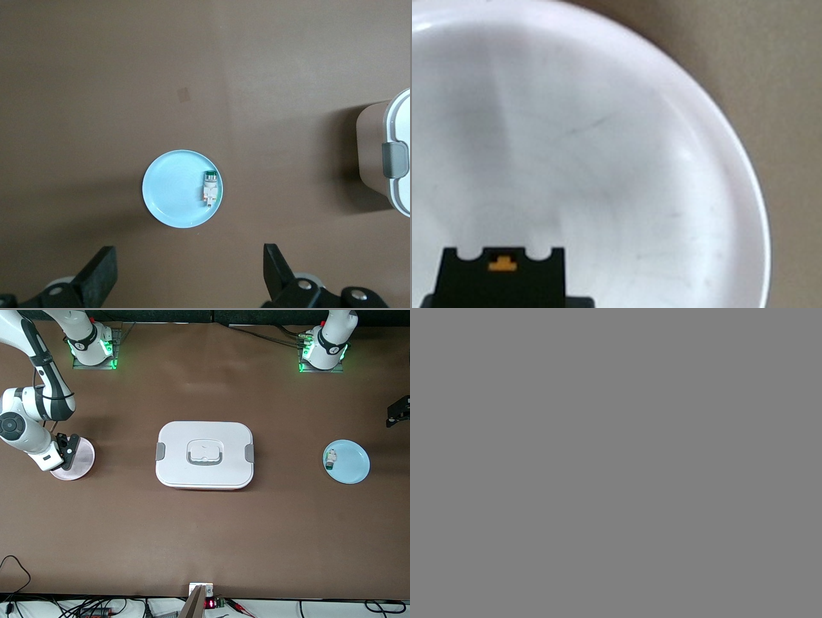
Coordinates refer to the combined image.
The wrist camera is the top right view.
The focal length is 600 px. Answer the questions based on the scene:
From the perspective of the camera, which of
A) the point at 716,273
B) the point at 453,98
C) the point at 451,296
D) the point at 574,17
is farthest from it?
the point at 716,273

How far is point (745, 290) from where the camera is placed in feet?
0.701

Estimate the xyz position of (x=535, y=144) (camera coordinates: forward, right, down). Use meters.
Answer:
(0.206, -0.029, -0.003)

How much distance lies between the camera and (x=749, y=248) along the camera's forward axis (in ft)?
0.685

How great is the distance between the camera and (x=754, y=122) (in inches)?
8.16

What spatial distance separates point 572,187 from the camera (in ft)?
0.696

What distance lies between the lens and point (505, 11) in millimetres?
182

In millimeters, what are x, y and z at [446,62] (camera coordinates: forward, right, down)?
(194, -57, -30)

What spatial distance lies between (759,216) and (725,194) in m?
0.015

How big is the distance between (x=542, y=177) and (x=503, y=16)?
5.9 centimetres

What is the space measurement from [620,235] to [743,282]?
4.5 centimetres

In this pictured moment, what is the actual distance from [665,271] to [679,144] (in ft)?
0.161

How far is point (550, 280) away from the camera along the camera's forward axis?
5.63 inches

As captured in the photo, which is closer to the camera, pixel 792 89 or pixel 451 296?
pixel 451 296

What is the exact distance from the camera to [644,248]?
220 millimetres

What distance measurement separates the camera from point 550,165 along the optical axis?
209mm

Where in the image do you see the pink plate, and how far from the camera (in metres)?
(503,130), 0.204 metres

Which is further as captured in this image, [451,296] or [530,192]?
[530,192]
